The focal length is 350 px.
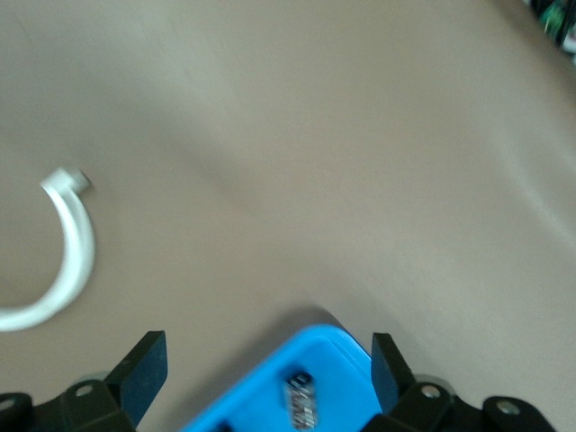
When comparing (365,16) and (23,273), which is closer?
(365,16)

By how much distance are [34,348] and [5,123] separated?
221mm

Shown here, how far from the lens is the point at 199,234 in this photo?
1.113 ft

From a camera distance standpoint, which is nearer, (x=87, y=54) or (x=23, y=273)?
(x=87, y=54)

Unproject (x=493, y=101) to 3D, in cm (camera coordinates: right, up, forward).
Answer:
(19.4, 11.4, 33.2)

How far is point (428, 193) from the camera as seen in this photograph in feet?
1.12

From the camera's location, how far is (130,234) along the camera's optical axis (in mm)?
337

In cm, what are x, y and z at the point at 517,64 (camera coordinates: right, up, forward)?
(21.4, 14.7, 32.8)

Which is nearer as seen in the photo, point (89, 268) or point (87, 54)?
point (87, 54)

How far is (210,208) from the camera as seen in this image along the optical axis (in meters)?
0.34

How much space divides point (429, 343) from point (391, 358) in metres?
0.27

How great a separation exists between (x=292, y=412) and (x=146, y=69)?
1.149ft

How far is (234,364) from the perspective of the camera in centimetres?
35.8

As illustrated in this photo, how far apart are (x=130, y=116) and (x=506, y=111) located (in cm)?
35.8

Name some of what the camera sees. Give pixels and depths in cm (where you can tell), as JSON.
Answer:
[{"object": "white ring", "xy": [67, 244]}, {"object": "capacitor", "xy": [301, 400], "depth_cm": 33.0}]

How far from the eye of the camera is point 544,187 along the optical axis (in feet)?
1.13

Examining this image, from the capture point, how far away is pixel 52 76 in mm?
316

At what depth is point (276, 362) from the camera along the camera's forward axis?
1.064 feet
